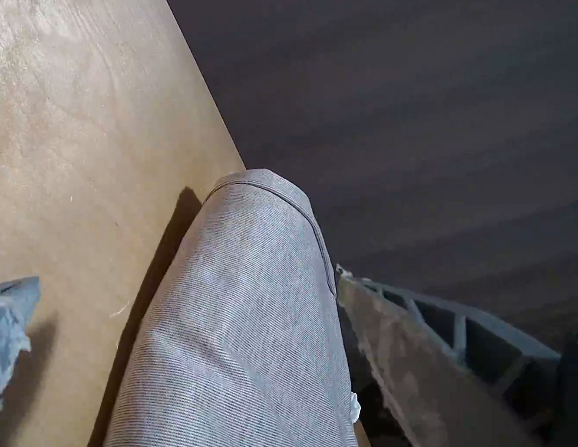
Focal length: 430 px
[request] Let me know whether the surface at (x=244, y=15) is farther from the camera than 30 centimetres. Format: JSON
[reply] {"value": true}
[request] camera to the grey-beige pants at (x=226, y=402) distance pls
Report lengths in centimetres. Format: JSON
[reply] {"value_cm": 21.2}
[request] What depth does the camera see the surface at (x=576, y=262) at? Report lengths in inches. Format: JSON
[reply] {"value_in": 48.2}
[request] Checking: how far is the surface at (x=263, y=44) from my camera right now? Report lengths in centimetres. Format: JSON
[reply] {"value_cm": 88.8}
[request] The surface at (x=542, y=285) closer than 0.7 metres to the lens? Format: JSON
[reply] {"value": false}
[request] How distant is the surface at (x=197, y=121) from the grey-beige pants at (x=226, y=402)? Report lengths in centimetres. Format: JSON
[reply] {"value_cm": 24.5}
